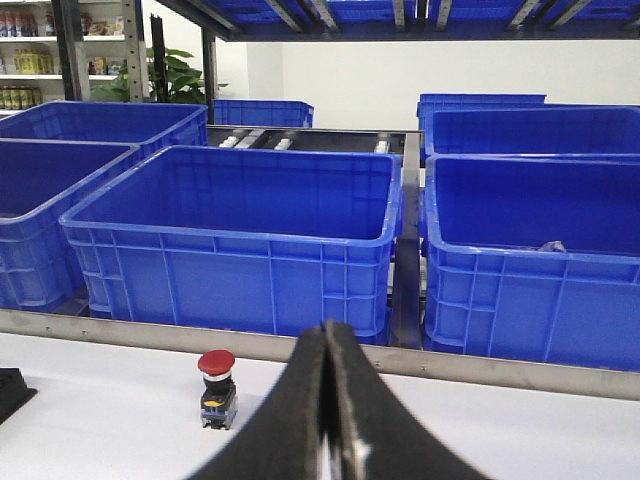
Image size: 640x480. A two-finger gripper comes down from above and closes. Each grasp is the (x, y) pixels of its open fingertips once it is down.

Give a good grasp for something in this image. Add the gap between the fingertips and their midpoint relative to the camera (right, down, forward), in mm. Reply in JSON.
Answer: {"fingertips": [[189, 390], [246, 381]], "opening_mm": 59, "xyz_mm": [-104, 165, 521]}

